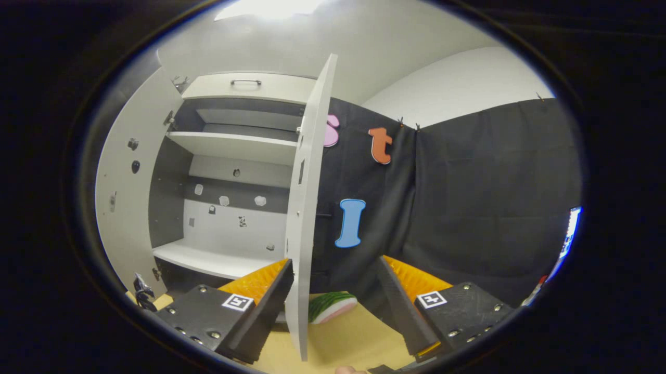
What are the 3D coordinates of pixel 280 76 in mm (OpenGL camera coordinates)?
(-182, 448, -420)

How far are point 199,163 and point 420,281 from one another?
0.820 m

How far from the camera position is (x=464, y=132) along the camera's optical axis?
696mm

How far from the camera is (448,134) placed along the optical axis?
2.634 feet

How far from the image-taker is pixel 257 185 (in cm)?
72.2

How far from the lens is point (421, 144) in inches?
39.99

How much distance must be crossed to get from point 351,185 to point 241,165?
581mm

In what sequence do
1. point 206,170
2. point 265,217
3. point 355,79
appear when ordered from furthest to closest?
point 355,79
point 265,217
point 206,170

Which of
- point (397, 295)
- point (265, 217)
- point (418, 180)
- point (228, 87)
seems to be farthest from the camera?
point (418, 180)

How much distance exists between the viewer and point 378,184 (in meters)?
0.969

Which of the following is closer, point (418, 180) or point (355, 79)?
point (418, 180)

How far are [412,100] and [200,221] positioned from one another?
2011 millimetres

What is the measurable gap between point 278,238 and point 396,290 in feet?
2.569

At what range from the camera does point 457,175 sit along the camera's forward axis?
736 mm

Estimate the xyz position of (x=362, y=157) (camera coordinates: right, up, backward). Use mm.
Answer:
(170, 220, -939)

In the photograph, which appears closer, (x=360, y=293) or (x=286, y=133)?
(x=286, y=133)

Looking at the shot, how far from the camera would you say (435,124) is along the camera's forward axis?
2.957 ft

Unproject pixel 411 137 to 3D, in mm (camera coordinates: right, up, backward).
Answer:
(578, 450, -1078)

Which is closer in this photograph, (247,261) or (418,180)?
(247,261)

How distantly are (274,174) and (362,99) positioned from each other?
7.480ft

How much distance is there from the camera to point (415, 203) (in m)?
0.987

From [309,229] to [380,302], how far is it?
121.9 centimetres

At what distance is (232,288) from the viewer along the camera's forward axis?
0.080m
